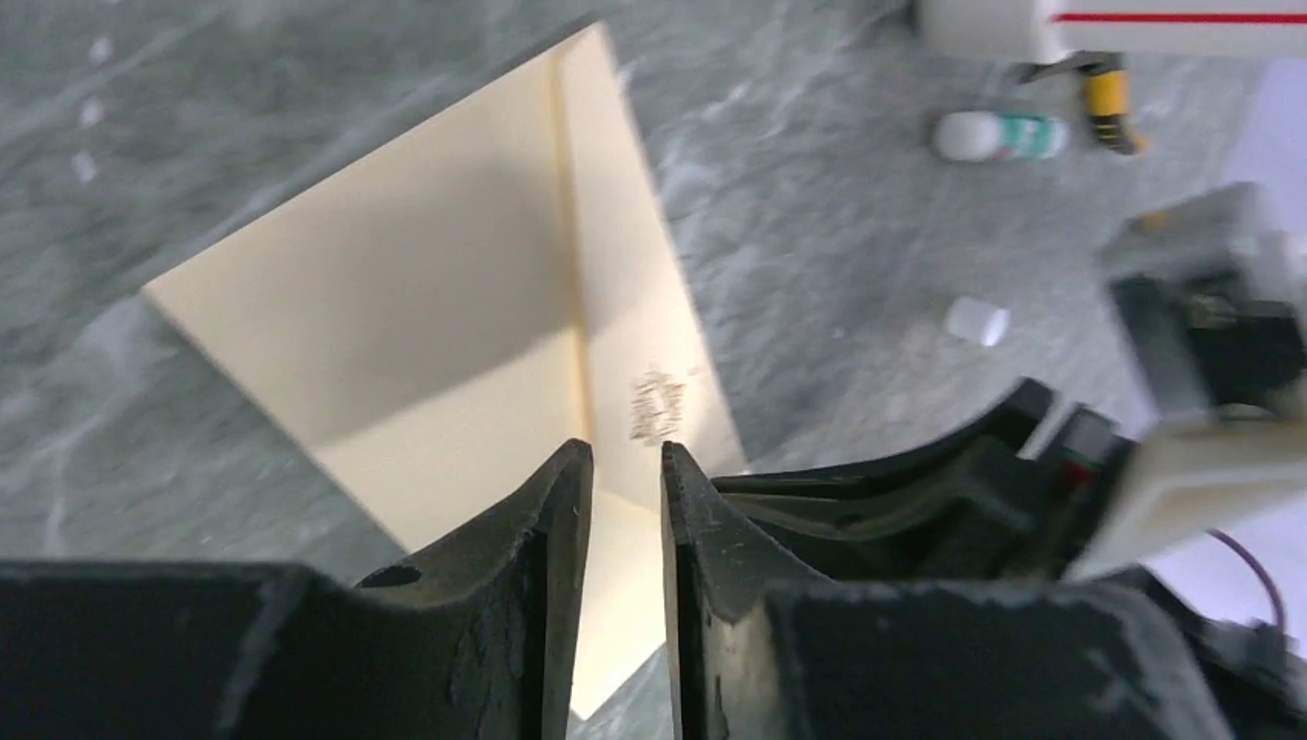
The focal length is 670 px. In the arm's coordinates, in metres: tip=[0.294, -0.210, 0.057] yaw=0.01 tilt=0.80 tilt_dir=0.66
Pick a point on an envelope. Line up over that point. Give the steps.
Envelope: pixel (443, 315)
Spot straight below the gripper: (521, 380)
Error right in the image: about -0.019 m
Error up in the image: about 0.023 m
Image right, in the arm's axes = (cos(yaw), sin(yaw)) = (cos(0.01), sin(0.01)) = (1.000, 0.010)
Image up, in the arm's axes = (-sin(yaw), cos(yaw)) = (-0.010, 1.000)
Move = error right * image right + error up * image up = -0.019 * (1.000, 0.010) + 0.023 * (-0.010, 1.000) = (-0.019, 0.023) m
Target = tip + move = (0.294, -0.210) + (-0.019, 0.023) = (0.275, -0.187) m
Distance to move = sqrt((-0.019)^2 + 0.023^2) = 0.030 m
Already lined up (within 0.02 m)? 0.030 >= 0.02, so no
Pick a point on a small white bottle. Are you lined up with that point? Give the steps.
Small white bottle: pixel (977, 134)
Spot straight below the gripper: (521, 380)
Error right in the image: about 0.189 m
Error up in the image: about 0.055 m
Image right, in the arm's axes = (cos(yaw), sin(yaw)) = (cos(0.01), sin(0.01)) = (1.000, 0.010)
Image up, in the arm's axes = (-sin(yaw), cos(yaw)) = (-0.010, 1.000)
Move = error right * image right + error up * image up = 0.189 * (1.000, 0.010) + 0.055 * (-0.010, 1.000) = (0.188, 0.057) m
Target = tip + move = (0.294, -0.210) + (0.188, 0.057) = (0.482, -0.153) m
Distance to move = sqrt(0.188^2 + 0.057^2) = 0.196 m
Lined up (within 0.02 m)? 0.196 >= 0.02, so no
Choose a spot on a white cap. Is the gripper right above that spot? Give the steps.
White cap: pixel (977, 322)
Spot straight below the gripper: (521, 380)
Error right in the image: about 0.235 m
Error up in the image: about -0.033 m (as if seen from straight overhead; perspective puts the point's pixel above the landing spot)
Image right, in the arm's axes = (cos(yaw), sin(yaw)) = (cos(0.01), sin(0.01)) = (1.000, 0.010)
Image up, in the arm's axes = (-sin(yaw), cos(yaw)) = (-0.010, 1.000)
Move = error right * image right + error up * image up = 0.235 * (1.000, 0.010) + (-0.033) * (-0.010, 1.000) = (0.235, -0.031) m
Target = tip + move = (0.294, -0.210) + (0.235, -0.031) = (0.529, -0.241) m
Distance to move = sqrt(0.235^2 + (-0.031)^2) = 0.237 m
Lined up (within 0.02 m)? 0.237 >= 0.02, so no
